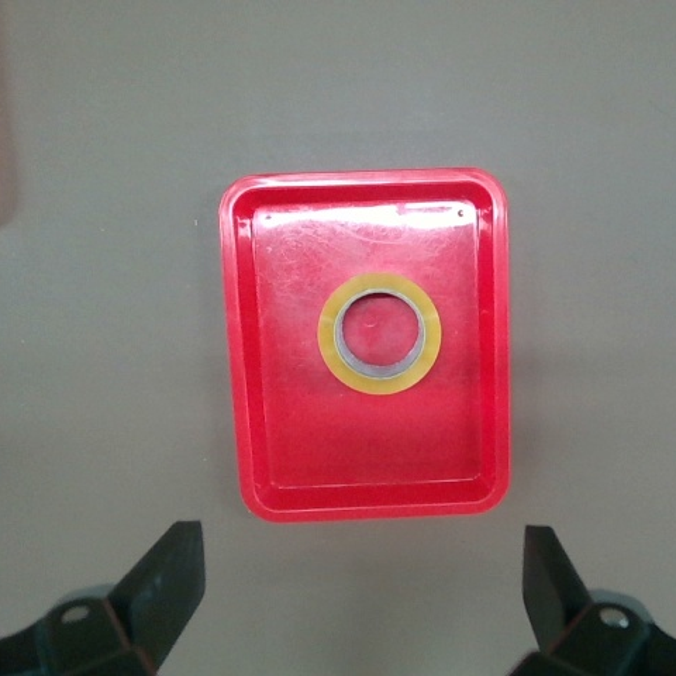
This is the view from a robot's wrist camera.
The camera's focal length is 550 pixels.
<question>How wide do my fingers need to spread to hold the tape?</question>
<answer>11.1 centimetres.</answer>
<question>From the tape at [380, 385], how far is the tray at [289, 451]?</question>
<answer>13.3 centimetres.</answer>
